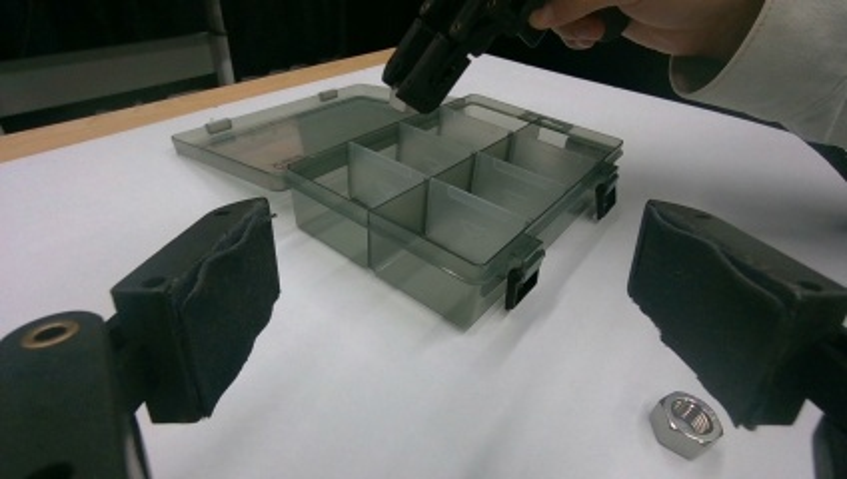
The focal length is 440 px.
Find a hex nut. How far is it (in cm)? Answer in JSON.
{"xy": [684, 418], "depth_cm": 17.0}
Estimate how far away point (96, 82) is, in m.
1.621
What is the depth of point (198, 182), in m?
0.297
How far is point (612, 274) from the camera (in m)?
0.257
